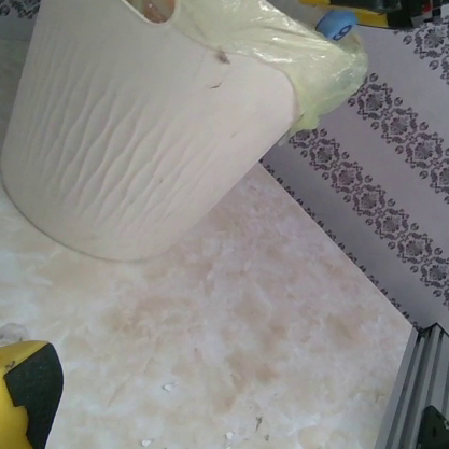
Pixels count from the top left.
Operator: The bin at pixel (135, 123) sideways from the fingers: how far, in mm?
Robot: 101 millimeters left or so.
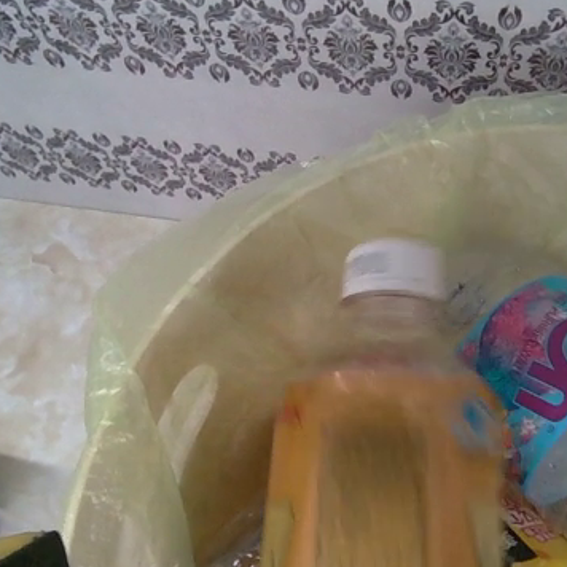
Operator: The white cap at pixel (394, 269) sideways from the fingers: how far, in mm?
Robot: 11 millimeters right or so.
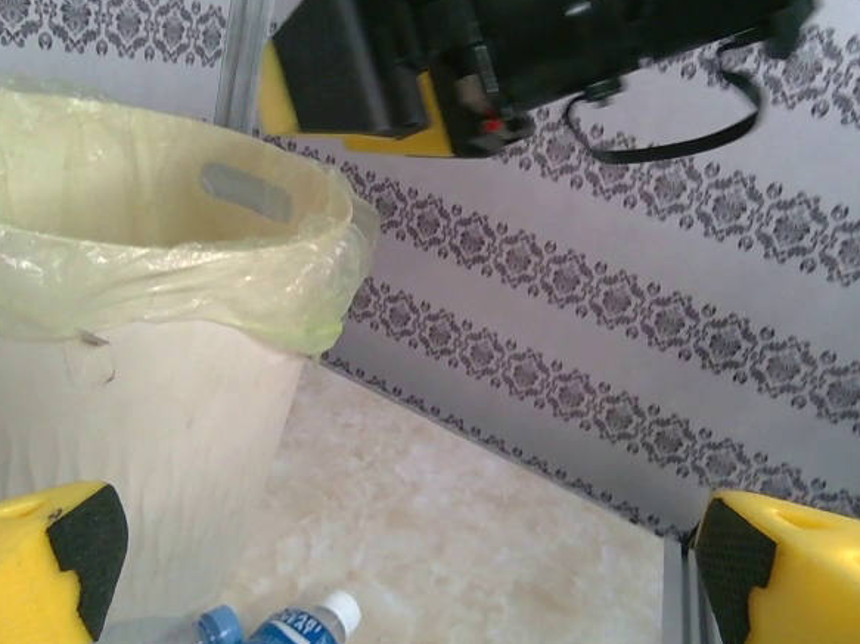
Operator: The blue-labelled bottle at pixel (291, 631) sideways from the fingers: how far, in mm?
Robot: 72 millimeters left or so.
